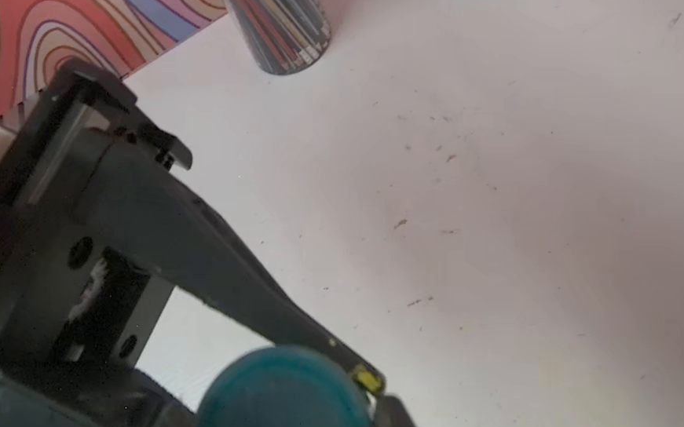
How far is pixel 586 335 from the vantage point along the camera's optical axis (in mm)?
341

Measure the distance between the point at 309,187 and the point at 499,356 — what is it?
0.182 meters

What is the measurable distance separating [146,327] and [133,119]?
2.52 inches

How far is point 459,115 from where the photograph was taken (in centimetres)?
43.1

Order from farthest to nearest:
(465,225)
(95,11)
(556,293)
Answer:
1. (95,11)
2. (465,225)
3. (556,293)

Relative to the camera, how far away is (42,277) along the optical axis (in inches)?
4.75

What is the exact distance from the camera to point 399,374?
36.0 centimetres

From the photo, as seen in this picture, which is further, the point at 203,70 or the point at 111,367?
the point at 203,70

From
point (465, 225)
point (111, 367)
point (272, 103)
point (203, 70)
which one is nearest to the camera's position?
point (111, 367)

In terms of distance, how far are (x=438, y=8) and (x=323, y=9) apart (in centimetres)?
12.0

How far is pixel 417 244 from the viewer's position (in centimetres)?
39.3

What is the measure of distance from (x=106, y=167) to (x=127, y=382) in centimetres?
6.4

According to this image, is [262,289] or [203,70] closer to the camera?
[262,289]

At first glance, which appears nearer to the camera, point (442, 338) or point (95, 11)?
point (442, 338)

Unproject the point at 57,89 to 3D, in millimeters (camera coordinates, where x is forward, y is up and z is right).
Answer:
(130, 30, -76)

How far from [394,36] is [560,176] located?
194 millimetres

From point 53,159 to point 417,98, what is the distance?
35.9 cm

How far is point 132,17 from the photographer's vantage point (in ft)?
1.987

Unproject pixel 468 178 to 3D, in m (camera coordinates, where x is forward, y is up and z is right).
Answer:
(0.405, 0.027, 0.091)

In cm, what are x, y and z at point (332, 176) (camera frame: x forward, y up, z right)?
(43.8, 3.1, -1.0)

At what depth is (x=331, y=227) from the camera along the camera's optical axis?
1.373 ft

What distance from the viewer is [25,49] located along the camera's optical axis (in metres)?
0.573

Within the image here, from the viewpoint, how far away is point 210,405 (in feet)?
0.320
